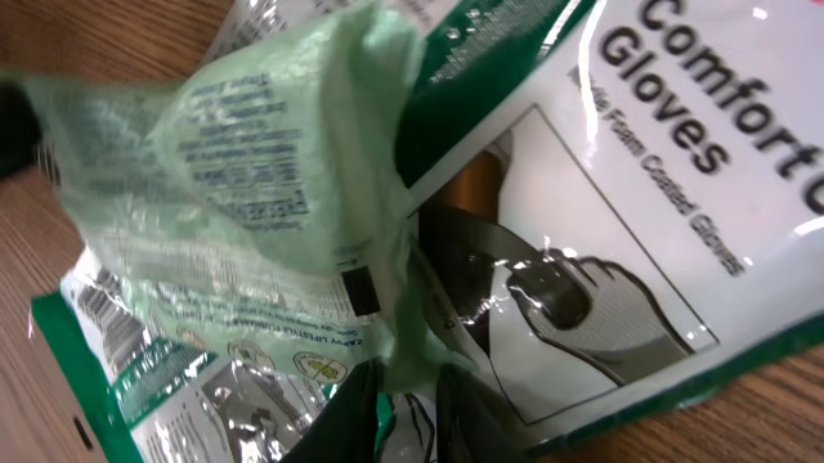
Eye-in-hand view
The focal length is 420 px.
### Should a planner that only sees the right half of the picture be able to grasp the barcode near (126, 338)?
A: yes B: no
B

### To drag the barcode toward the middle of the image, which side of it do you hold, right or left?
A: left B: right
B

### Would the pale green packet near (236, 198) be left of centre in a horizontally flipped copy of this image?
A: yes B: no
B

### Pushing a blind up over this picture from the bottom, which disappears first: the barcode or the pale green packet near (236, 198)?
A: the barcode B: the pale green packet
A

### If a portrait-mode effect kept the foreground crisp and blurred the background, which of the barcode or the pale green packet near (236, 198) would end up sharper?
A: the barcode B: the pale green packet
B

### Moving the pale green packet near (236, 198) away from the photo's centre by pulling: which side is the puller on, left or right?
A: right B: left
B

